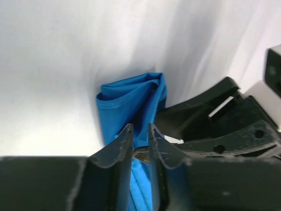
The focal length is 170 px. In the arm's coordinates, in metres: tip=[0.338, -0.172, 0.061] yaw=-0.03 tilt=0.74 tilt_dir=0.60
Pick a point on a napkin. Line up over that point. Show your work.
Napkin: pixel (127, 103)
Going straight down, the gripper lands at: (113, 109)
Gap right in the image ≈ 0.016 m
Gap up in the image ≈ 0.003 m
Image right, in the arm's axes = (cos(yaw), sin(yaw)) = (cos(-0.03), sin(-0.03)) = (1.000, -0.030)
Image up, in the arm's axes = (-sin(yaw), cos(yaw)) = (0.030, 1.000)
Move = gap right × image right + gap up × image up = 0.016 × (1.000, -0.030) + 0.003 × (0.030, 1.000) = (0.016, 0.003) m
Goal = tip + move = (0.338, -0.172) + (0.016, 0.003) = (0.354, -0.169) m
Length of the move = √(0.016² + 0.003²) = 0.016 m
Already lined up (within 0.02 m)? 0.016 < 0.02, so yes
